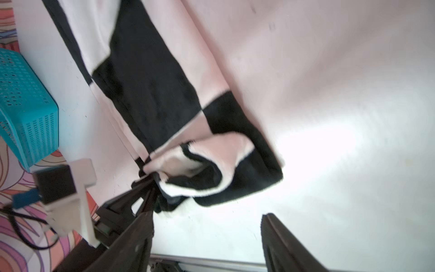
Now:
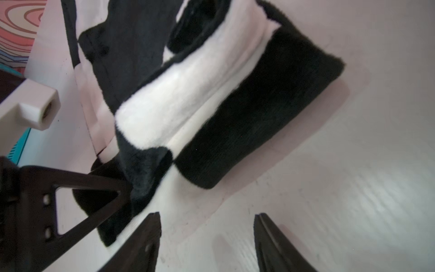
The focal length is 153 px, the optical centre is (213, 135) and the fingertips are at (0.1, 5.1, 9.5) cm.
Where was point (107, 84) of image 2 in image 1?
[130, 119]
